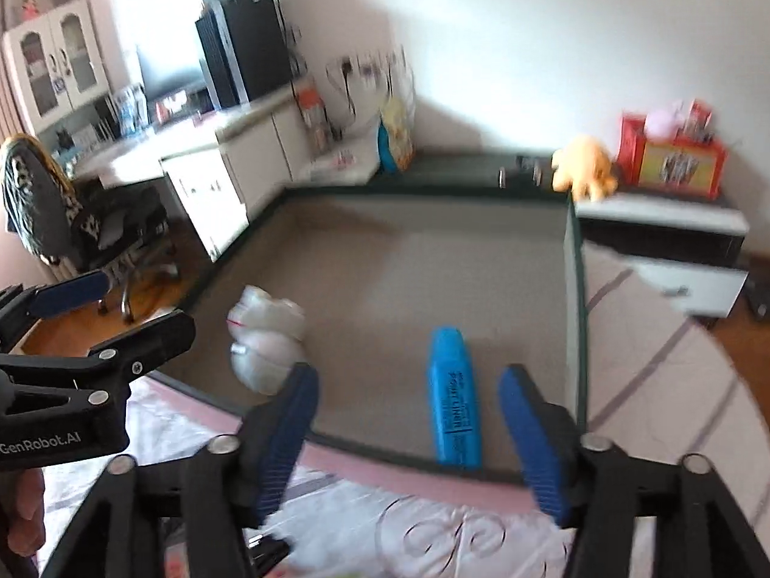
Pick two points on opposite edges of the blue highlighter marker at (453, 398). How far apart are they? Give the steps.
Real size ~ 2.9 cm
Endpoints: (428, 401), (478, 396)
Size in pixels = sqrt((478 - 428)**2 + (401 - 396)**2) = 50 px
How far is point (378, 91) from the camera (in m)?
1.219
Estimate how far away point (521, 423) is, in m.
0.094
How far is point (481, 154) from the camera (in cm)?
122.6
